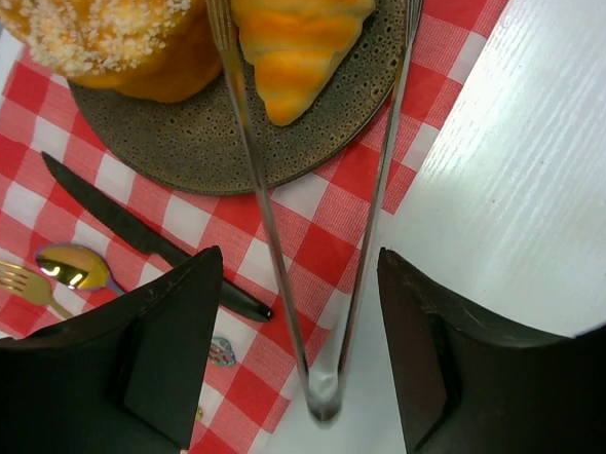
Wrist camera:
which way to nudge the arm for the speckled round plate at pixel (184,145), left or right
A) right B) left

B

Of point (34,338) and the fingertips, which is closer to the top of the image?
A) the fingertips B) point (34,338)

A

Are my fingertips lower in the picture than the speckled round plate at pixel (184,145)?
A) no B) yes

B

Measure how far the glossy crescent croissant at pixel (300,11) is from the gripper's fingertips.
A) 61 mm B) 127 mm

B

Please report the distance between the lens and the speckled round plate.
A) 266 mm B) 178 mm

A

